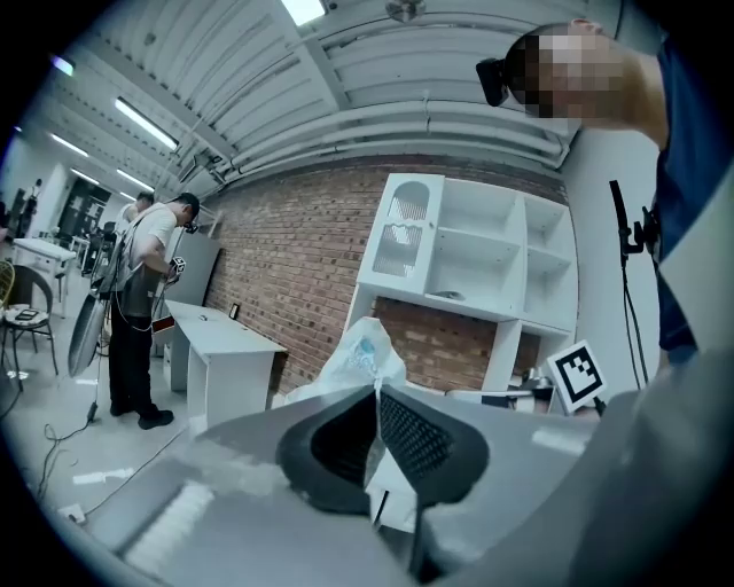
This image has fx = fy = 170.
Point to the crumpled white bag, then give the depth in m. Answer 'N/A' if you can't see it.
(365,354), 0.11 m
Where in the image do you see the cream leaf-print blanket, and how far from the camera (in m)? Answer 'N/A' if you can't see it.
N/A
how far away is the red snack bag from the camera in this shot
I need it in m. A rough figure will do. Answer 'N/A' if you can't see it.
N/A
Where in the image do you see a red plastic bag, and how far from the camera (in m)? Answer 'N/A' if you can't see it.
N/A
